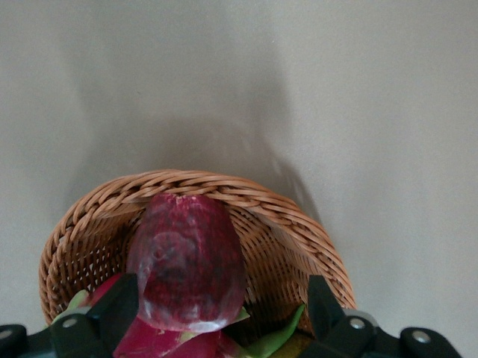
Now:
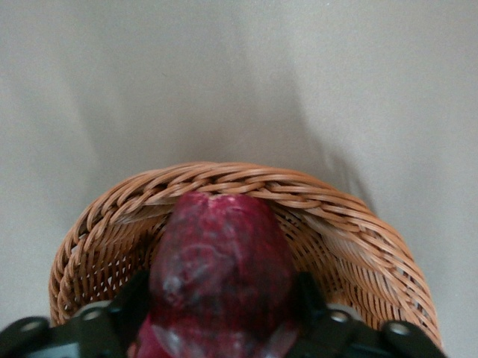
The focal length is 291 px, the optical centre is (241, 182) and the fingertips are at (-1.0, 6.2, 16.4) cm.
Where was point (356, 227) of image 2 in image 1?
[289, 221]
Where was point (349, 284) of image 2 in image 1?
[294, 269]
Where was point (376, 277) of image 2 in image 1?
[308, 261]
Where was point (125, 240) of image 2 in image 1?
[105, 232]
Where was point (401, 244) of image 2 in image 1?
[324, 235]
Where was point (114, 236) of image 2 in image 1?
[95, 228]
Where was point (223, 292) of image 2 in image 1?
[187, 265]
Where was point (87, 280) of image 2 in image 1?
[72, 266]
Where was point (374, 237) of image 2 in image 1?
[304, 229]
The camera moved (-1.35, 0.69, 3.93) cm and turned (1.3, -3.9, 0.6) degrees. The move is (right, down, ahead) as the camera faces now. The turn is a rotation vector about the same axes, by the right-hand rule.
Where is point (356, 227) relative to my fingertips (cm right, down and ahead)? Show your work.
Match in image 1: (289, 221)
Lens distortion: small
Corrected for the turn = (289, 221) rotated by (-1.3, 3.9, -0.6) degrees = (310, 228)
Parallax in x = 310 - 356 = -46 px
Pixels from centre = 310 - 241 = 69 px
Depth = (focal length * move right - pixels from centre * move ahead) / parallax = (291 * (-1.35) - 69 * 3.93) / (-46) = (-392.85 - 271.17) / (-46) = -664.02 / (-46) = 14.4 cm
Right of the camera = (x - centre x) * depth / focal length = (356 - 241) * 14.4 / 291 = 5.7 cm
Down from the camera = (y - centre y) * depth / focal length = (227 - 182) * 14.4 / 291 = 2.2 cm
Offset = (right, down, depth) - fingertips = (5.7, 2.2, 14.4) - (-1.0, 6.2, 16.4) = (6.7, -4.0, -2.0) cm
If I closed now, would that point be between the fingertips? no
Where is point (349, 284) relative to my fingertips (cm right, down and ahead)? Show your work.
Match in image 1: (294, 269)
Lens distortion: small
Corrected for the turn = (294, 269) rotated by (-1.3, 3.9, -0.6) degrees = (316, 277)
Parallax in x = 316 - 349 = -33 px
Pixels from centre = 316 - 241 = 75 px
Depth = (focal length * move right - pixels from centre * move ahead) / parallax = (291 * (-1.35) - 75 * 3.93) / (-33) = (-392.85 - 294.75) / (-33) = -687.6 / (-33) = 20.8 cm
Right of the camera = (x - centre x) * depth / focal length = (349 - 241) * 20.8 / 291 = 7.7 cm
Down from the camera = (y - centre y) * depth / focal length = (284 - 182) * 20.8 / 291 = 7.3 cm
Offset = (right, down, depth) - fingertips = (7.7, 7.3, 20.8) - (-1.0, 6.2, 16.4) = (8.7, 1.1, 4.4) cm
If I closed now, would that point be between the fingertips? no
